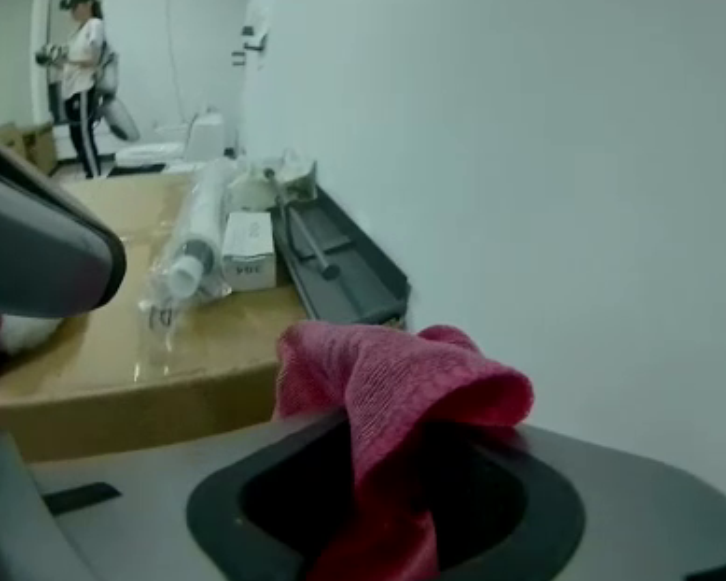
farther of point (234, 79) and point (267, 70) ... point (234, 79)
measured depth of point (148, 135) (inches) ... 94.1
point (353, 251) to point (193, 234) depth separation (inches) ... 3.0
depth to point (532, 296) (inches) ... 6.4
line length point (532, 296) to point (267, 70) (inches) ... 45.4
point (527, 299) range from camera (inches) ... 6.6
